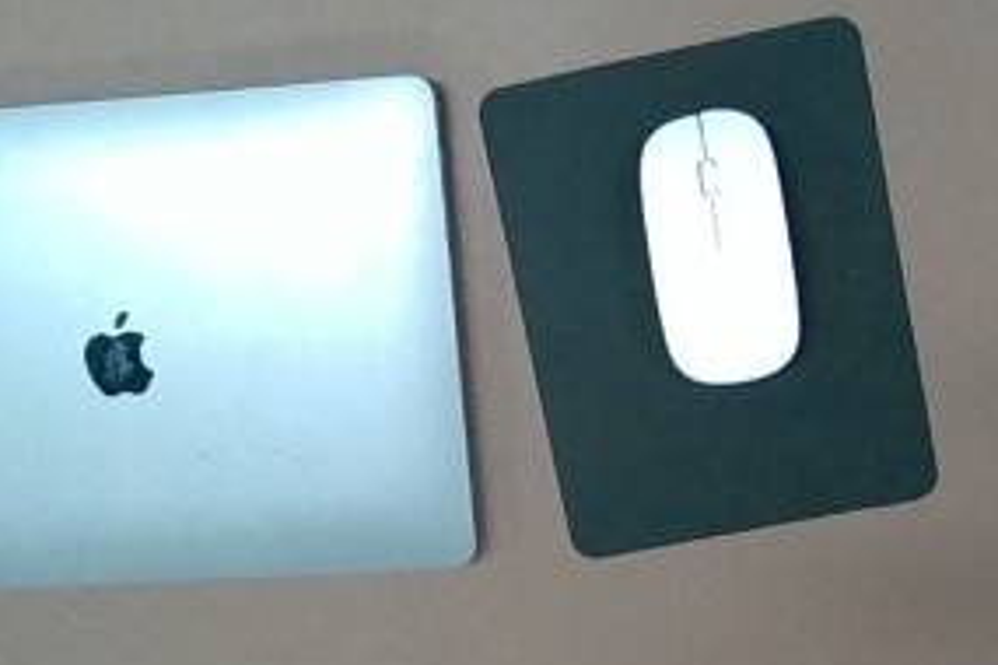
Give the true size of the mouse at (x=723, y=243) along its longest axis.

11.2 centimetres

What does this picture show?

A closed silver laptop lies on a brownish surface beside a white mouse resting on a dark mouse pad.

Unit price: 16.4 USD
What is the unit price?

The unit price is 16.4 USD.

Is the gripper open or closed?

No gripper is visible.

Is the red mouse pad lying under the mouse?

The pad is dark, not red.

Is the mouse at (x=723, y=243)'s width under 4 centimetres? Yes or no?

No

